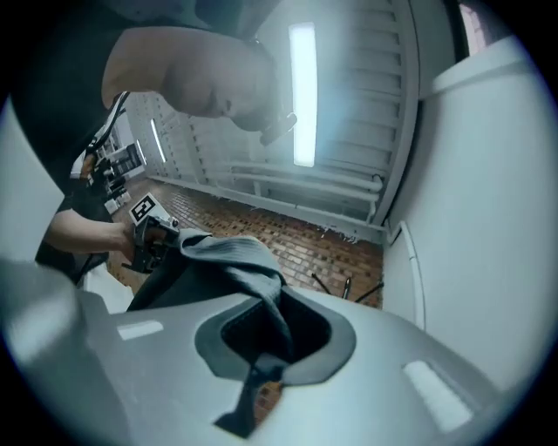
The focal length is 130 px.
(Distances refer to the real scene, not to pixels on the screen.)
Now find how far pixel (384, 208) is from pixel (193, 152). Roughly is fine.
11ft
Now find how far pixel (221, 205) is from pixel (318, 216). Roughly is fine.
4ft
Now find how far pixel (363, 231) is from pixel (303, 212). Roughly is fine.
2ft
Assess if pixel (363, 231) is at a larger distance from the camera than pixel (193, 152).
No
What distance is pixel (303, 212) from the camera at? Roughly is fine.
5ft
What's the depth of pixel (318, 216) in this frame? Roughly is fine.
5ft
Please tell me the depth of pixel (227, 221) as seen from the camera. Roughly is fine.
5ft
